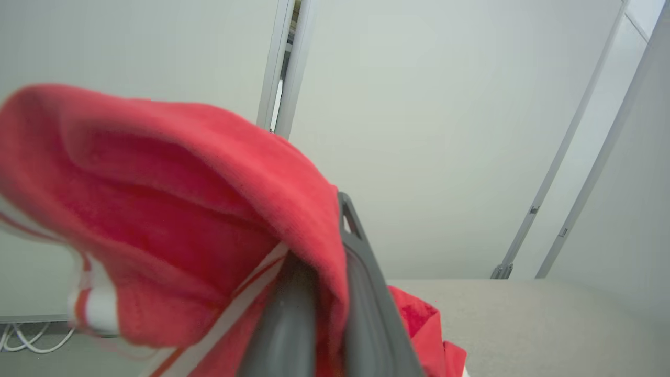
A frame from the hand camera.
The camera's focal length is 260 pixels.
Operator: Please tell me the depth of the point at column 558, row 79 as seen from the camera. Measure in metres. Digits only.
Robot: 0.860
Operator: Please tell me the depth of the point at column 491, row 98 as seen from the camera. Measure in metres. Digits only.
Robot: 0.776
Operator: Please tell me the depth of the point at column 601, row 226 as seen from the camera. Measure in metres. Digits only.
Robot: 0.835
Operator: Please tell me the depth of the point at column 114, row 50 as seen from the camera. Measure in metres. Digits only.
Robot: 0.413
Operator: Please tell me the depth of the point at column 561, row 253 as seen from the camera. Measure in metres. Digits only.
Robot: 0.973
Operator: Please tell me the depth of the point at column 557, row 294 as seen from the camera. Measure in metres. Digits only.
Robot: 0.605
